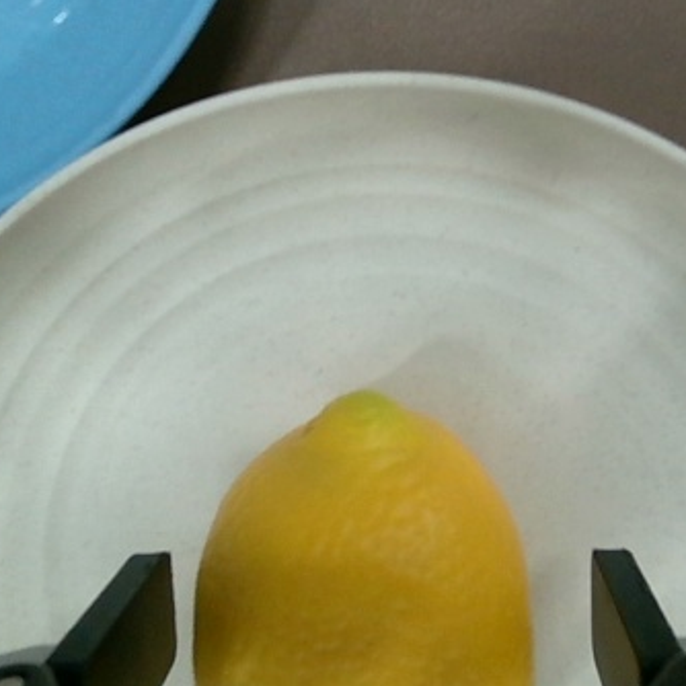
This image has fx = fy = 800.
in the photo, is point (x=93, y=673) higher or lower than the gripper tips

In the photo, point (x=93, y=673) appears lower than the gripper tips.

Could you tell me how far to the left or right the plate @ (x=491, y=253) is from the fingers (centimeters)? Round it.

Best guess: 2 cm to the right.

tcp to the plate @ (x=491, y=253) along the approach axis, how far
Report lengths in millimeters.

11 mm.

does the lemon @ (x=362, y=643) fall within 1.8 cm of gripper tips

No

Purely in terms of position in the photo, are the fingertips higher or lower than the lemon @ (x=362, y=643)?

The fingertips are higher in the photo.

